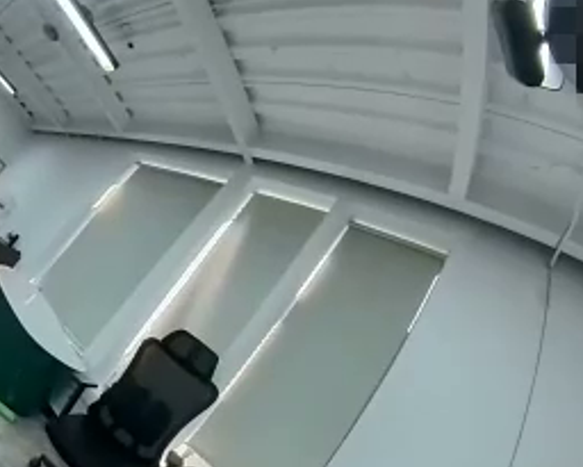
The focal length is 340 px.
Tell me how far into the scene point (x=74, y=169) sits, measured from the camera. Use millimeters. Point (x=74, y=169) sits about 4121 millimeters away.
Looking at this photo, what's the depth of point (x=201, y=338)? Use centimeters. It's about 233.2 centimeters away.
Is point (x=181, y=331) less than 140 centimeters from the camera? Nope.
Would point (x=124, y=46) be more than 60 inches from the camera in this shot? Yep.
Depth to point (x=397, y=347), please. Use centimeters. I'd say 205.4 centimeters.
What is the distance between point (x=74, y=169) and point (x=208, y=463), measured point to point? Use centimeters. Straight line: 415.9 centimeters.
